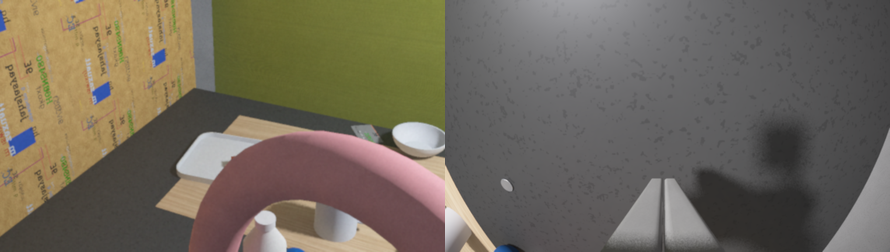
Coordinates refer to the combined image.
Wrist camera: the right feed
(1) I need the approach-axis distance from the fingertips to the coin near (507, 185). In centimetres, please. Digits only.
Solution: 7.4
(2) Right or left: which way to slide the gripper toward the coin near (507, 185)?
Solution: left
